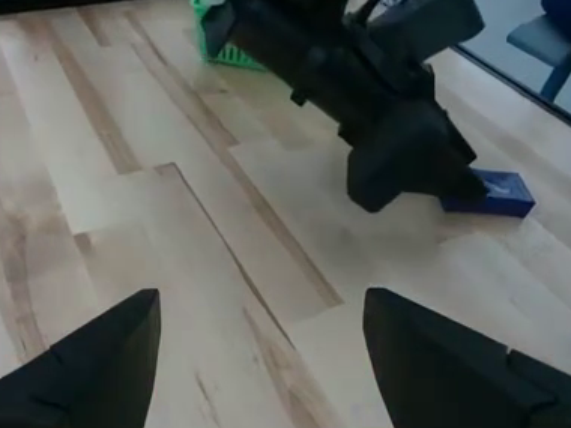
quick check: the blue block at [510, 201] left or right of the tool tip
Right.
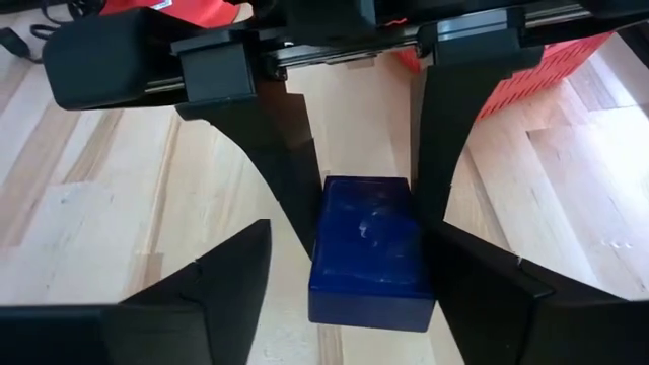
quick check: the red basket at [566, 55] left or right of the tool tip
Right.
